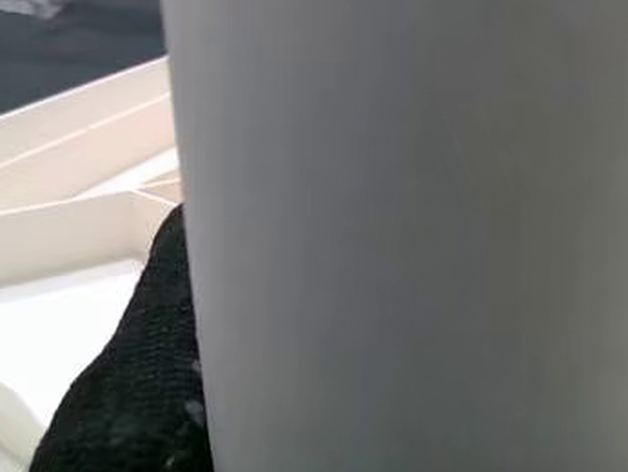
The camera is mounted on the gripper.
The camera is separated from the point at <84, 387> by 6.3 cm.
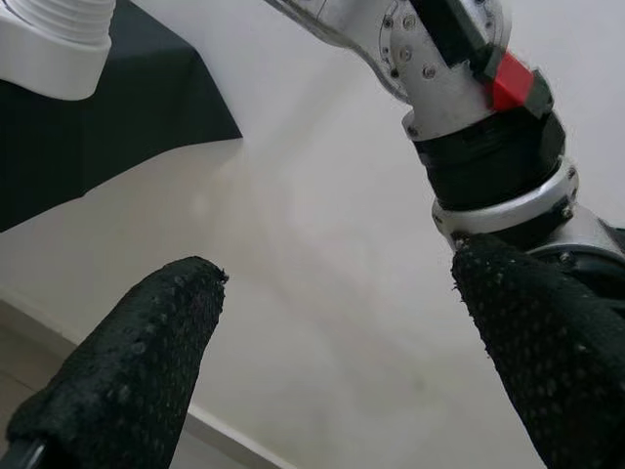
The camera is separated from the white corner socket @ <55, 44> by 20.8 cm.
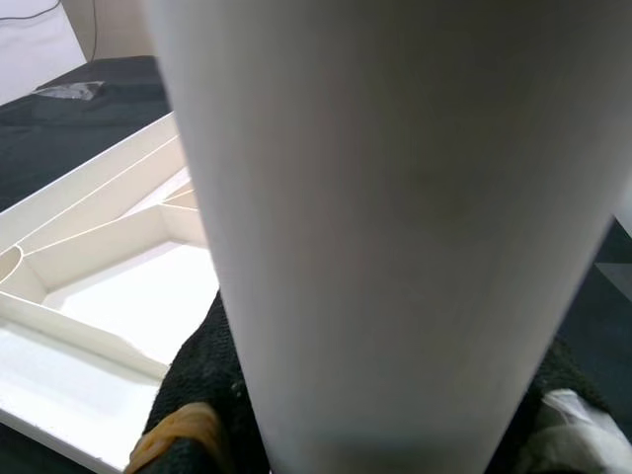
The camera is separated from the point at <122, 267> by 27.5 cm.
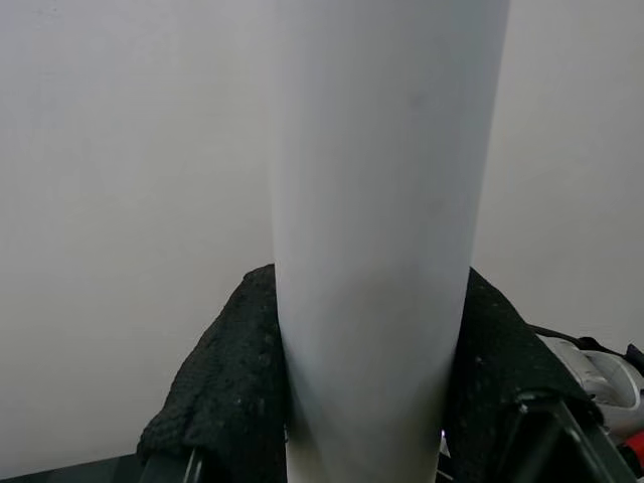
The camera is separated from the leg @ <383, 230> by 5.5 cm.
